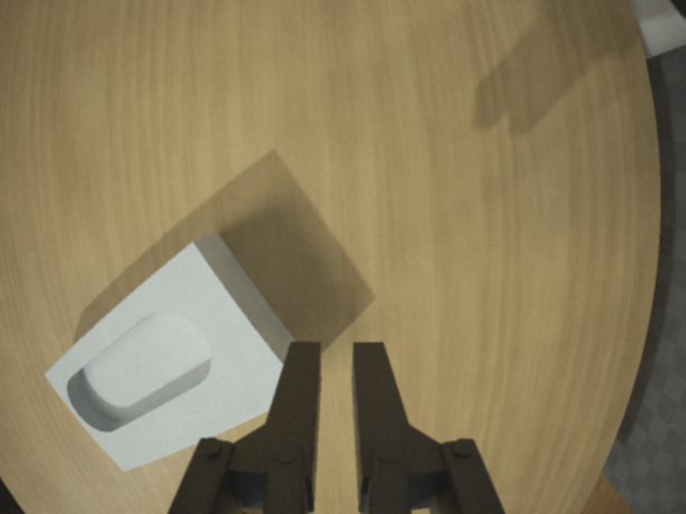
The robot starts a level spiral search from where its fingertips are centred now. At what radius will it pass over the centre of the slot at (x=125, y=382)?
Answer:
11.9 centimeters
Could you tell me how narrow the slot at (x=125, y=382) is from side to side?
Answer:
4.1 centimeters
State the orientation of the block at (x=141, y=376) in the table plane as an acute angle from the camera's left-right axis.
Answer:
34 degrees
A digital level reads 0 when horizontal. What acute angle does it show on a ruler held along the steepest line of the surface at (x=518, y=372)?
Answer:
0 degrees
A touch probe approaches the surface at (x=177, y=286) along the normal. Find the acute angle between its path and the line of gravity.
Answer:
0 degrees
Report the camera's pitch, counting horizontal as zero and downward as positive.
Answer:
79 degrees
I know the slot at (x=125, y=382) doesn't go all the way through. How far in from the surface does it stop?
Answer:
1.2 centimeters
